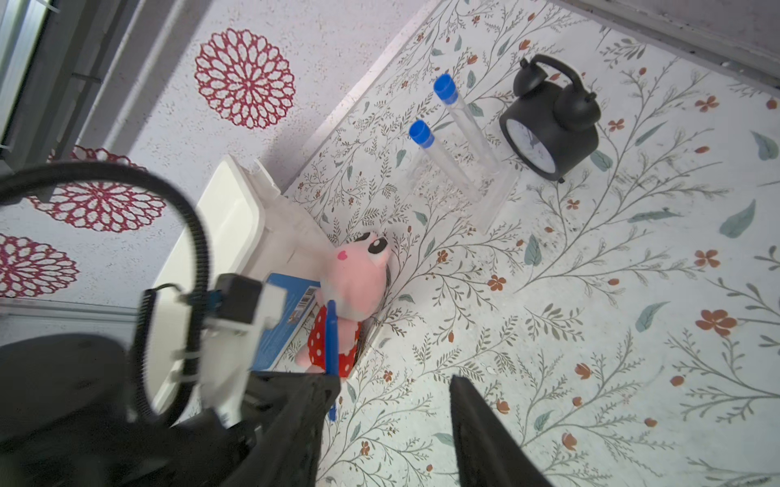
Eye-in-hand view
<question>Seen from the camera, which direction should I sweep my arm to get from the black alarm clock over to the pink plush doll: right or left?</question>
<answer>left</answer>
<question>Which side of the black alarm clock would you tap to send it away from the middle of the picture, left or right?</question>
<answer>left</answer>
